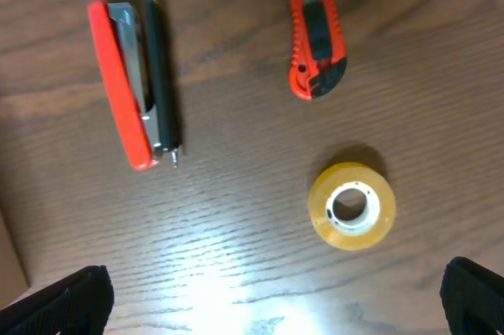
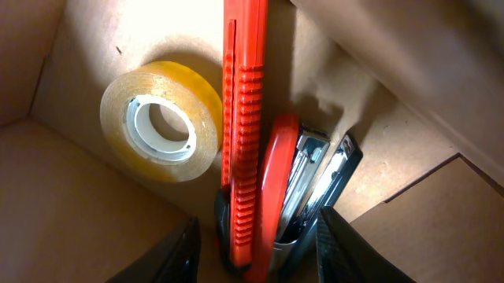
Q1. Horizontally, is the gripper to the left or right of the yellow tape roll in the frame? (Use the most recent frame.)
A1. Right

